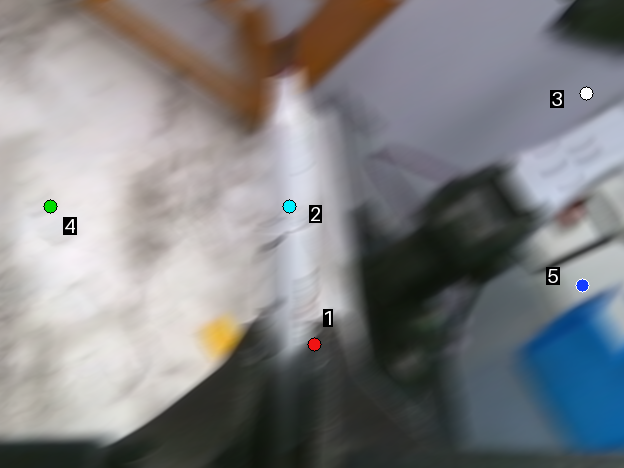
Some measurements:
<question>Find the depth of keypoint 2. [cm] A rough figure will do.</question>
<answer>12 centimeters</answer>
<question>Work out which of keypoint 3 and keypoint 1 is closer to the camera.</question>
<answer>Keypoint 1</answer>
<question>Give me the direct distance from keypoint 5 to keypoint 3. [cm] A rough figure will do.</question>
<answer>202 centimeters</answer>
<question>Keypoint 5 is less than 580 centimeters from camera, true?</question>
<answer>Yes</answer>
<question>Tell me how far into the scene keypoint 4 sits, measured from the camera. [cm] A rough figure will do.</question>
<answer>34 centimeters</answer>
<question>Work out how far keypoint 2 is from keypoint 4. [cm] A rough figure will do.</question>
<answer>26 centimeters</answer>
